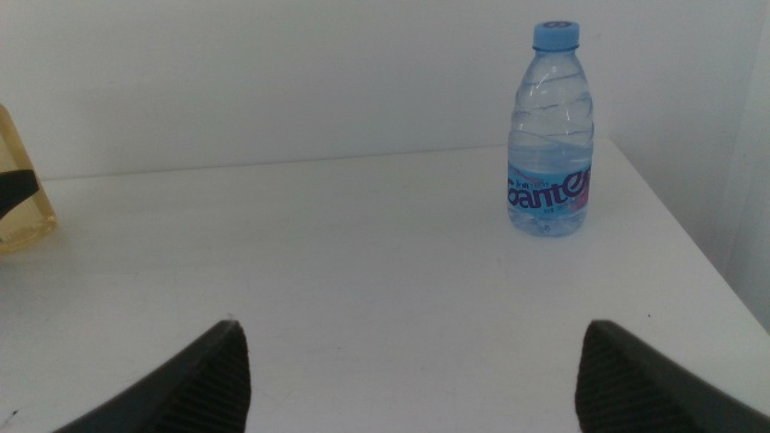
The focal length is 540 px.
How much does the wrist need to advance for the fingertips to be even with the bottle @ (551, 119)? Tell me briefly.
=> About 30.3 cm.
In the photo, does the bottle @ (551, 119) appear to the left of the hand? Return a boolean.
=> False
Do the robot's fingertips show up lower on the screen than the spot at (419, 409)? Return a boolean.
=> False.
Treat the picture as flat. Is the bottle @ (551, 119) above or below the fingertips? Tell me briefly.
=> The bottle @ (551, 119) appears above the fingertips in the picture.
